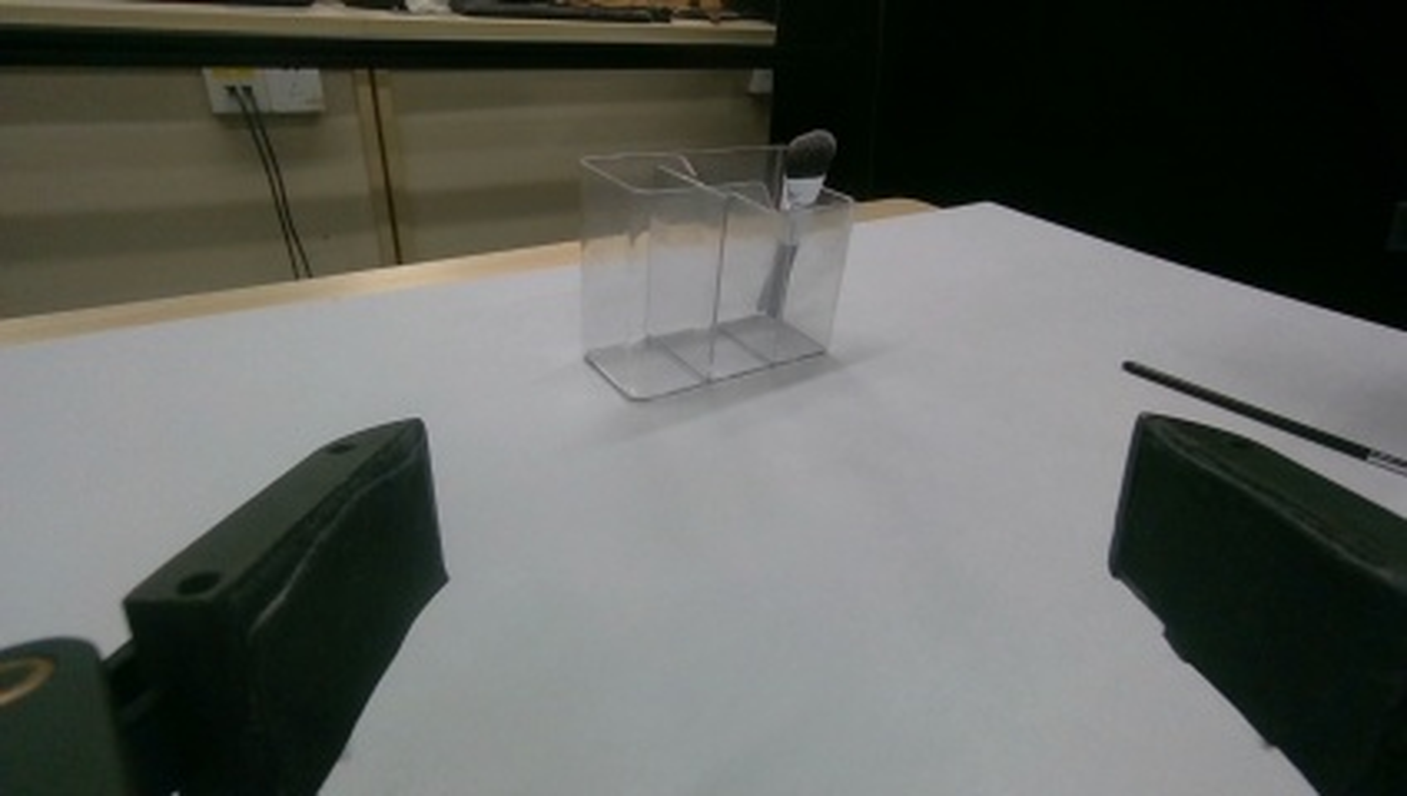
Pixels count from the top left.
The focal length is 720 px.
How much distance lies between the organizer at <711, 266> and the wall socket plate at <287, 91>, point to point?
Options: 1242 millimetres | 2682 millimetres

1242 millimetres

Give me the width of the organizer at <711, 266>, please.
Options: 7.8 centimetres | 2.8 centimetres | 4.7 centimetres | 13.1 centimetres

13.1 centimetres

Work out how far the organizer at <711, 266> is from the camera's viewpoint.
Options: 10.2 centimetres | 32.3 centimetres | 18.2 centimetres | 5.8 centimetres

32.3 centimetres

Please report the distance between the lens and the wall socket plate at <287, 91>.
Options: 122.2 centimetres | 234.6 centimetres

122.2 centimetres

